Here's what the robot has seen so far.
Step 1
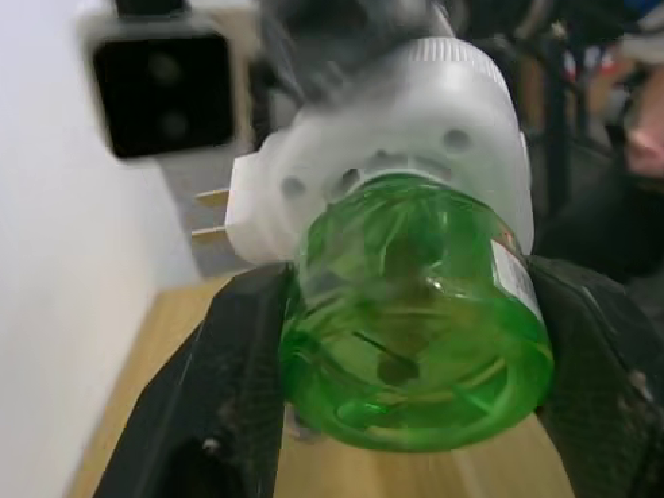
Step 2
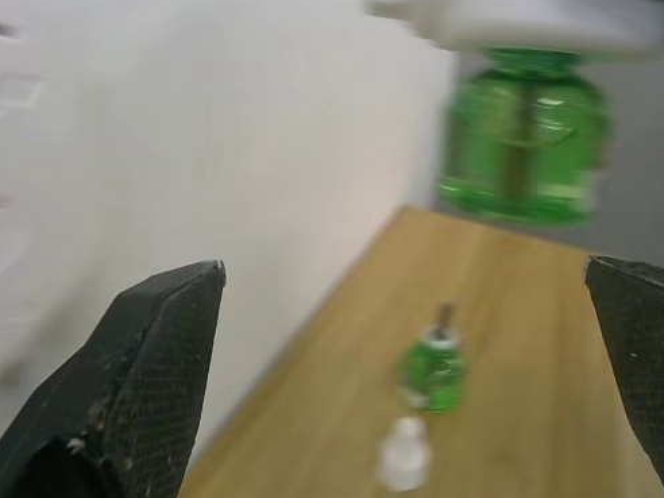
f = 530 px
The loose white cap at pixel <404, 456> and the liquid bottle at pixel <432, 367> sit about 6.0 cm from each other.
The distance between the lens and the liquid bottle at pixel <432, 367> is 33.4 cm.
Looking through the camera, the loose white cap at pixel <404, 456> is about 29.7 cm away.
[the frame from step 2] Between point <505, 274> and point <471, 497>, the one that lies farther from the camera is point <505, 274>.
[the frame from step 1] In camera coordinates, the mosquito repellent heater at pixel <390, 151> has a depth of 10.7 cm.
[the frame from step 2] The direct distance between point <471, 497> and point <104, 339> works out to 27.9 cm.
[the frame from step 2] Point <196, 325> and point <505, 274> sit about 44.4 cm from each other.
